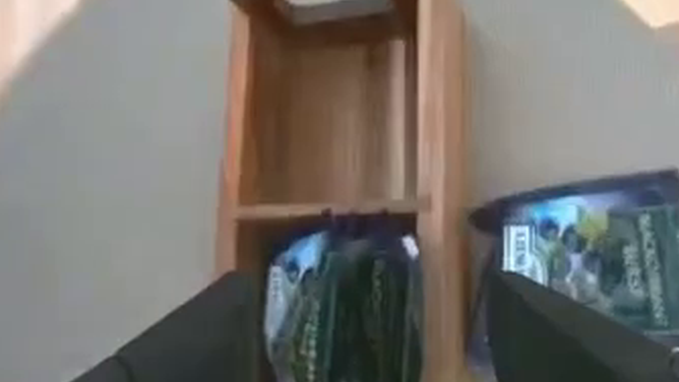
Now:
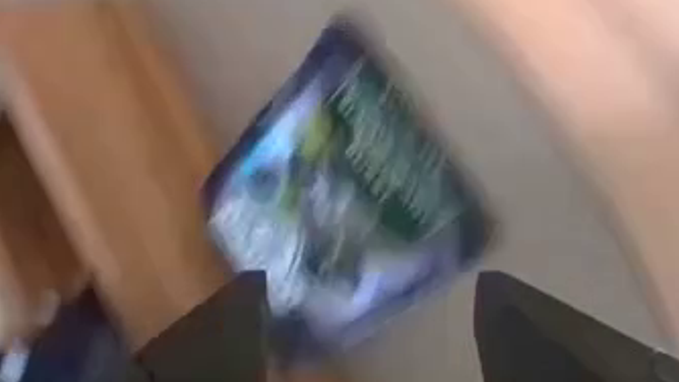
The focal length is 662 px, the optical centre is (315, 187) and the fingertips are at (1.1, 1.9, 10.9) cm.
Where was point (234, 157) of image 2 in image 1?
[524, 195]
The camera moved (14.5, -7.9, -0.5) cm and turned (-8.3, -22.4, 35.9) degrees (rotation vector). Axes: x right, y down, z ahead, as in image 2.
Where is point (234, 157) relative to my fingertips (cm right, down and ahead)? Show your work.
Match in image 1: (524, 195)
Lens distortion: small
With the camera's turn undone = (524, 195) rotated by (8.3, 22.4, -35.9) degrees = (777, -156)
Parallax in x = 777 - 234 = 543 px
Pixels from centre = 777 - 315 = 462 px
Depth = (focal length × move right - pixels from centre × move ahead) / parallax = (662 × 14.5 - 462 × (-0.5)) / 543 = (9599 - (-231)) / 543 = 9830 / 543 = 18.1 cm
Right of the camera = (x - centre x) × depth / focal length = (234 - 315) × 18.1 / 662 = -2.2 cm
Down from the camera = (y - centre y) × depth / focal length = (157 - 187) × 18.1 / 662 = -0.8 cm
Offset = (right, down, depth) - fingertips = (-2.2, -0.8, 18.1) - (1.1, 1.9, 10.9) = (-3.3, -2.7, 7.2) cm
Between the fingers? no
